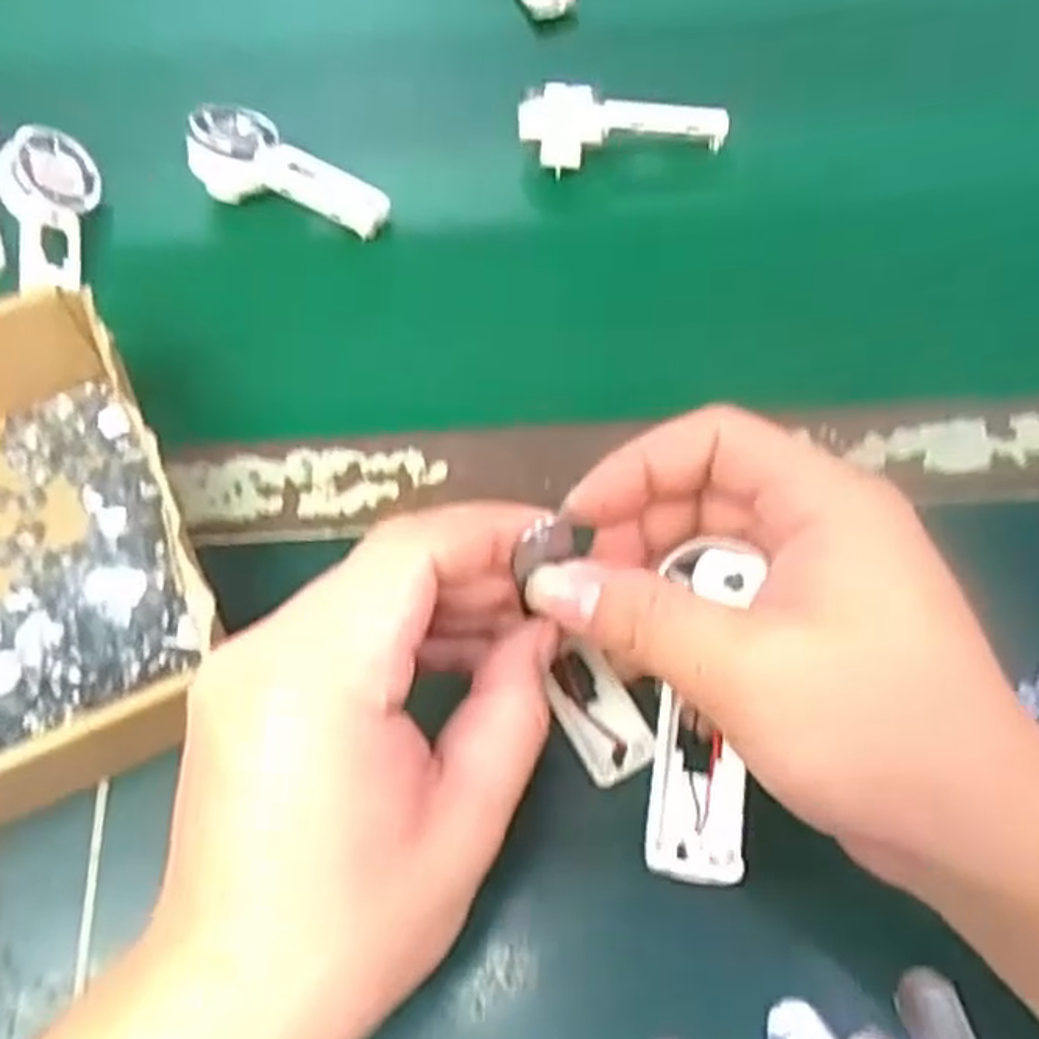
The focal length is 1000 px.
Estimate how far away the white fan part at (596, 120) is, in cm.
45.1
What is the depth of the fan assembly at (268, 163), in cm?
45.0
